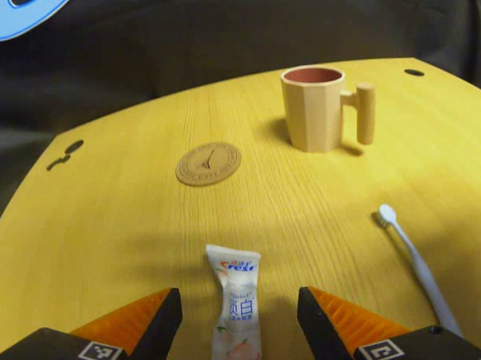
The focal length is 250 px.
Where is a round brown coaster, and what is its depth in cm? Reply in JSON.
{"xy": [208, 165], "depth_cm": 33.6}
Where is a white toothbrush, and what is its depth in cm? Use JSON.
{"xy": [419, 265], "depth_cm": 16.3}
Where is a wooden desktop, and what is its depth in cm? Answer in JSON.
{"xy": [114, 238], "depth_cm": 26.4}
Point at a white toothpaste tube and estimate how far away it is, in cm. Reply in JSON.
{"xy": [236, 332], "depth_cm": 14.7}
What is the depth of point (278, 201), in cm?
26.5
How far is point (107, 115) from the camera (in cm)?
54.9
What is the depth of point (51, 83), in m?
0.416
